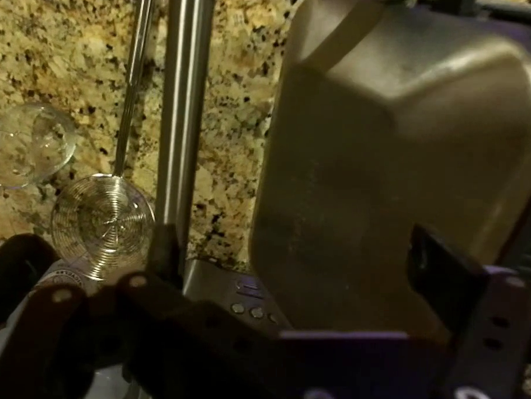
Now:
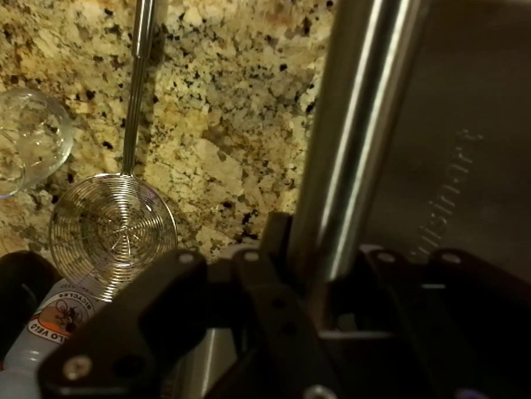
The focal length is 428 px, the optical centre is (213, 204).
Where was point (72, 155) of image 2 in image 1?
[74, 157]
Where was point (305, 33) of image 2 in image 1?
[264, 74]
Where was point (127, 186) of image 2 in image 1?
[117, 186]
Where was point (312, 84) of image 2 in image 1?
[269, 114]
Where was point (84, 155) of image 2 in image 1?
[84, 157]
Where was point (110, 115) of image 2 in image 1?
[106, 127]
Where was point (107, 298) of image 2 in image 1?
[95, 277]
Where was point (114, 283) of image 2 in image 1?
[101, 265]
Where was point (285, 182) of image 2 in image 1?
[248, 191]
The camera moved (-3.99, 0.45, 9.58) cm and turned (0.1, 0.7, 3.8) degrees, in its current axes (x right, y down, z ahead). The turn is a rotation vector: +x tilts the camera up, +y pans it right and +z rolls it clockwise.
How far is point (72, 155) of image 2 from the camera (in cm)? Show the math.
In image 1: (74, 157)
Lens distortion: small
Corrected for the turn = (74, 157) rotated by (-0.1, -0.7, -3.8) degrees = (65, 167)
Shift in y = 167 - 155 = 12 px
Pixels from centre = 167 - 204 = -37 px
Depth = (focal length * move down - pixels from centre * move ahead) / shift = (428 * 0.45 - (-37) * 9.58) / 12 = (192.6 - (-354.46)) / 12 = 547.06 / 12 = 45.6 cm
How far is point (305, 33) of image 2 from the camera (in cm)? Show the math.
In image 1: (264, 74)
Lens distortion: small
Corrected for the turn = (264, 74) rotated by (-0.1, -0.7, -3.8) degrees = (250, 72)
Shift in x = 250 - 305 = -55 px
Pixels from centre = 250 - 213 = 37 px
Depth = (focal length * move right - pixels from centre * move ahead) / shift = (428 * (-3.99) - 37 * 9.58) / (-55) = (-1707.72 - 354.46) / (-55) = -2062.18 / (-55) = 37.5 cm
